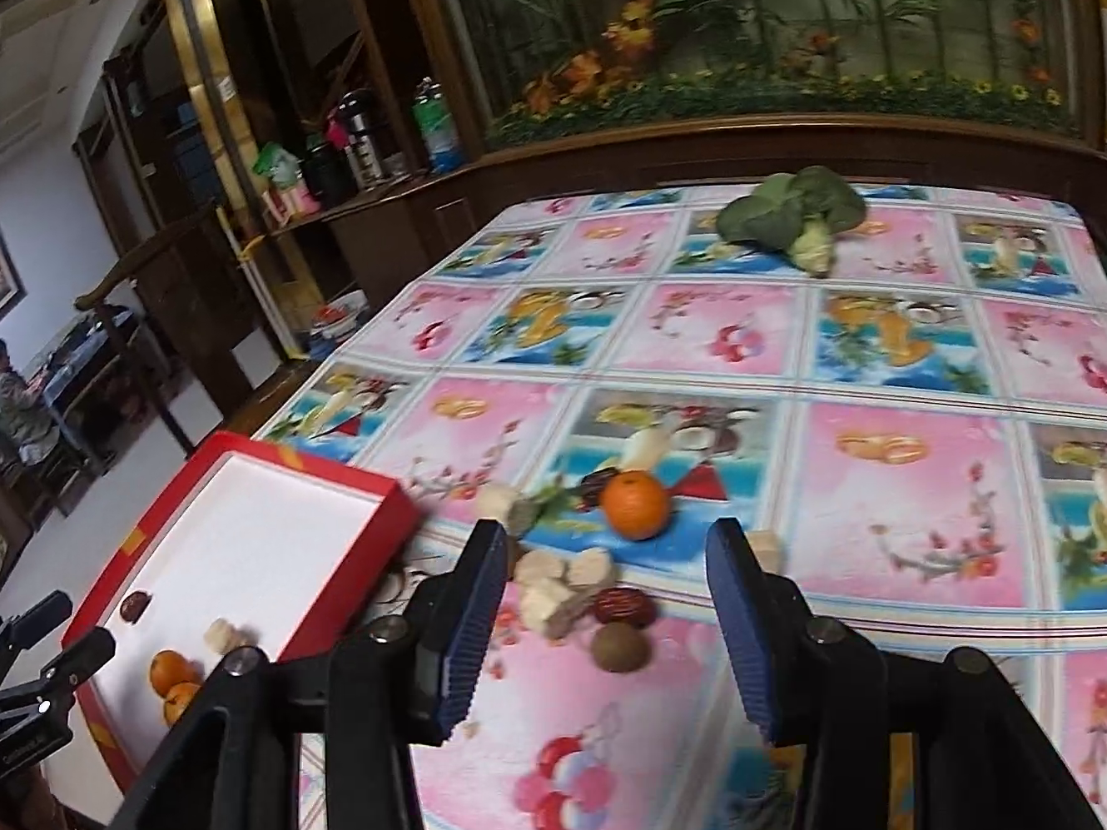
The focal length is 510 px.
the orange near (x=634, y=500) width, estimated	0.034 m
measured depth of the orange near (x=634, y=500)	0.237 m
